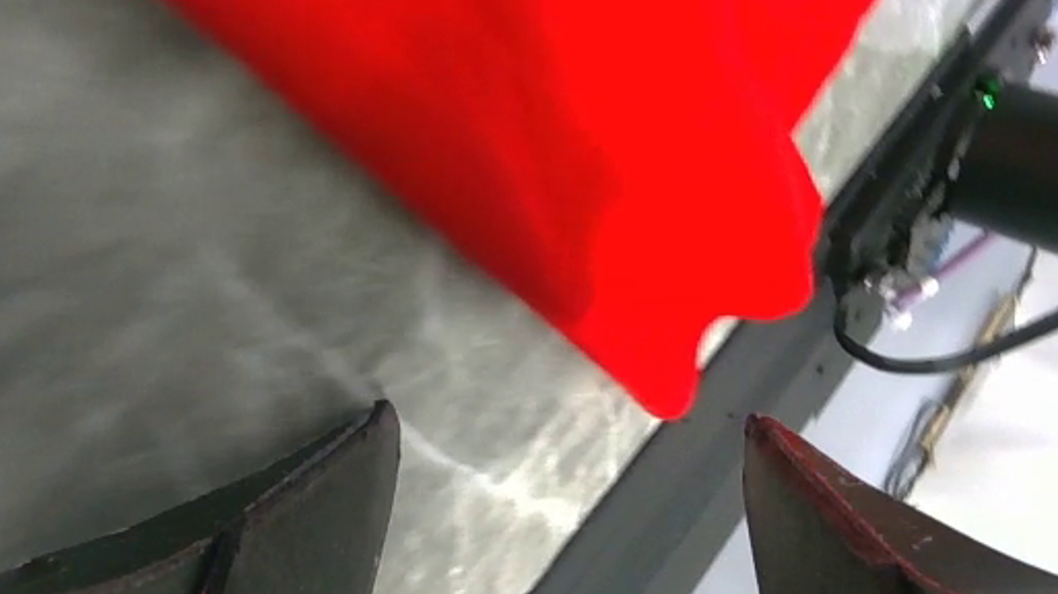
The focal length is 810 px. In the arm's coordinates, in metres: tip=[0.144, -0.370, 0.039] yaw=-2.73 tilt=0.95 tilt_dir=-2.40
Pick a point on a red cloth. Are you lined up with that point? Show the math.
Red cloth: pixel (572, 40)
Going straight down, the gripper lands at: (459, 370)
Error right in the picture ≈ 0.028 m
Error up in the picture ≈ 0.061 m
Picture right, in the arm's axes = (cos(yaw), sin(yaw)) = (cos(-2.73), sin(-2.73)) = (-0.916, -0.400)
Picture up, in the arm's axes = (-sin(yaw), cos(yaw)) = (0.400, -0.916)
Move = error right × picture right + error up × picture up = 0.028 × (-0.916, -0.400) + 0.061 × (0.400, -0.916) = (-0.001, -0.067) m
Goal = tip + move = (0.144, -0.370) + (-0.001, -0.067) = (0.143, -0.437) m
Length of the move = √((-0.001)² + (-0.067)²) = 0.067 m
Lined up (within 0.02 m)? 0.067 ≥ 0.02, so no
